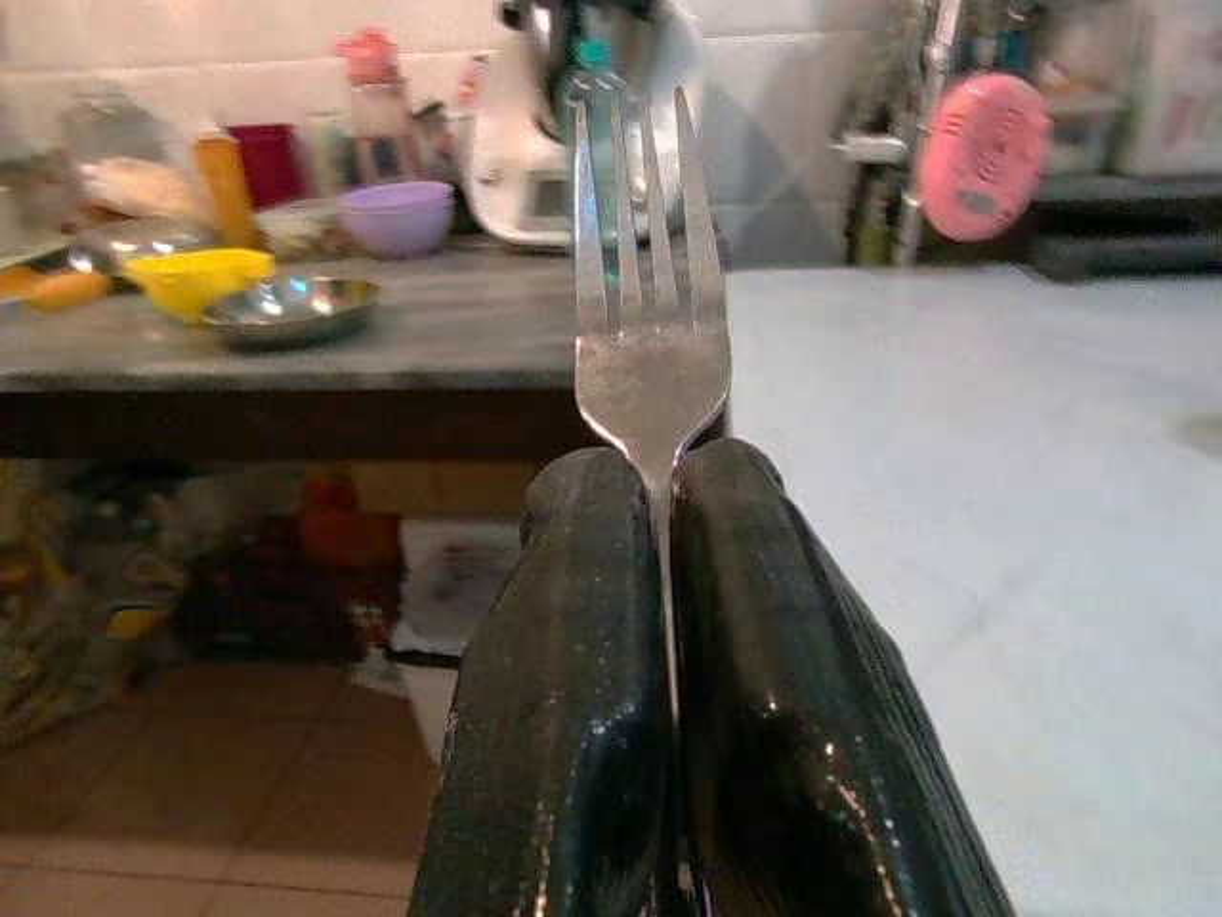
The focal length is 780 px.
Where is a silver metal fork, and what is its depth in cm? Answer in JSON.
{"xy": [652, 354], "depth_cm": 11.8}
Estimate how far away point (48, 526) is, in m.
1.184
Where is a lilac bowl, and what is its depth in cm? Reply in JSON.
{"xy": [401, 220], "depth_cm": 93.8}
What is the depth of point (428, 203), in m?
0.948
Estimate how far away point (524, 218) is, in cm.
94.5
